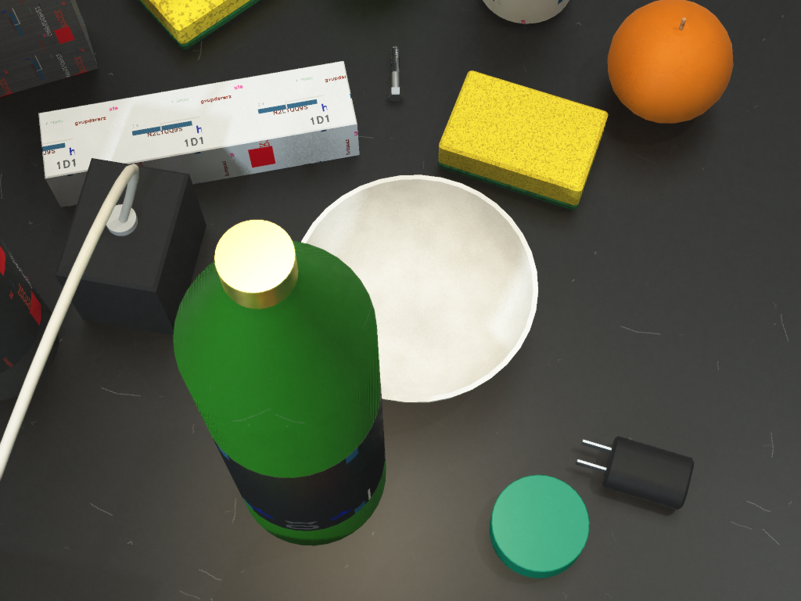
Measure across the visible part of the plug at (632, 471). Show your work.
Real span: about 3.1 cm
Endpoints: (626, 493), (641, 443)
Apparent span = sqrt((641 - 626)^2 + (493 - 443)^2) = 52 px
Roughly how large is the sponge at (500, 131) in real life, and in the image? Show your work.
Real span: about 9.6 cm
Endpoints: (450, 116), (592, 161)
Apparent span = sqrt((592 - 450)^2 + (161 - 116)^2) = 149 px
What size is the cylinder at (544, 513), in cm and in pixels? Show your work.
Real span: about 5.9 cm
Endpoints: (516, 571), (561, 481)
Apparent span = sqrt((561 - 516)^2 + (571 - 481)^2) = 101 px
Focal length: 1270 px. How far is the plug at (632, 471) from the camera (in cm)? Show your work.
Distance from the camera = focal length * real span / apparent span = 1270 * 3.1 / 52 = 75.7 cm
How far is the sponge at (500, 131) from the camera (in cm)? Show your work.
Distance from the camera = focal length * real span / apparent span = 1270 * 9.6 / 149 = 81.8 cm
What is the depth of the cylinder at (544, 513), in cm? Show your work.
Distance from the camera = focal length * real span / apparent span = 1270 * 5.9 / 101 = 74.2 cm
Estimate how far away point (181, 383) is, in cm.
78.3
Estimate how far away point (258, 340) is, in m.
0.498
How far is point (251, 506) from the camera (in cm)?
70.4
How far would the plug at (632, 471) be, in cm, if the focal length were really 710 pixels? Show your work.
Distance from the camera = focal length * real span / apparent span = 710 * 3.1 / 52 = 42.3 cm
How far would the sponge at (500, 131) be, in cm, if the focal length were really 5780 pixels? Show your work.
Distance from the camera = focal length * real span / apparent span = 5780 * 9.6 / 149 = 372.4 cm
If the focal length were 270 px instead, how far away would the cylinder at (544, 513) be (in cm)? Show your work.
Distance from the camera = focal length * real span / apparent span = 270 * 5.9 / 101 = 15.8 cm
